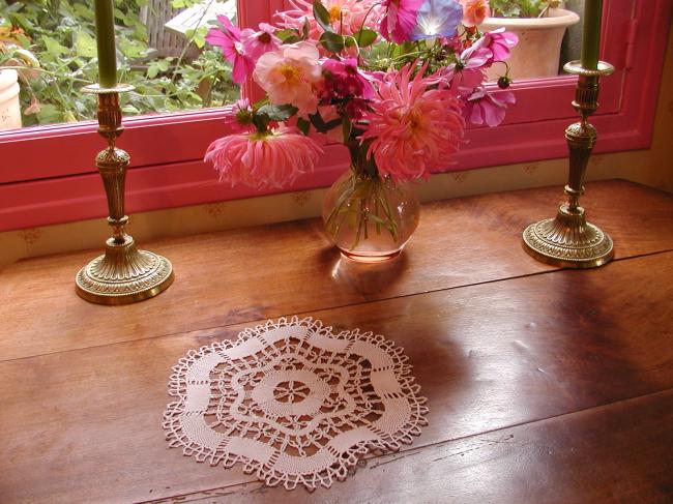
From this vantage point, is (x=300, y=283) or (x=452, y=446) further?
(x=300, y=283)

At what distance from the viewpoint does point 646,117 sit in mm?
1443

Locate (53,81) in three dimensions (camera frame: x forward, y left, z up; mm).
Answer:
(1191, 464, 280)

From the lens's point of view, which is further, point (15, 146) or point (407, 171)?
point (15, 146)

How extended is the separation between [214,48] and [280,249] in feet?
1.21

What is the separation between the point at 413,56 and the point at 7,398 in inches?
26.6

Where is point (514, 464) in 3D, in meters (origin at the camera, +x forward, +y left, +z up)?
(0.74, -0.18, -0.22)

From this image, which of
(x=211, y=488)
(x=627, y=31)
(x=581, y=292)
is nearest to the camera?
(x=211, y=488)

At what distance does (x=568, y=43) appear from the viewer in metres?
1.37

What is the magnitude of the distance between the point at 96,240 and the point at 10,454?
523mm

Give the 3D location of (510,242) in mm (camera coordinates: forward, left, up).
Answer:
(1213, -291, 16)

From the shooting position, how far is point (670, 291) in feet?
3.48

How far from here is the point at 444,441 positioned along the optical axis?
0.78 m

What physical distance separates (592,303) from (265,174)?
0.50 meters

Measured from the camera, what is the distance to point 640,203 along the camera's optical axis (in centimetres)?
135

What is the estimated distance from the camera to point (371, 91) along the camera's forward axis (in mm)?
899

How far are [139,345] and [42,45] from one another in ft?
1.82

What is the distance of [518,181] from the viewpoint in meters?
1.43

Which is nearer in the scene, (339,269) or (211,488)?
(211,488)

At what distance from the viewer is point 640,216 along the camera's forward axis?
1.29 metres

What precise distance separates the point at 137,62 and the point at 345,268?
504mm

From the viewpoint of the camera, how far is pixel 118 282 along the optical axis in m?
1.07

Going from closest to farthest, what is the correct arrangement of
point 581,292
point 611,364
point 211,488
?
point 211,488 < point 611,364 < point 581,292
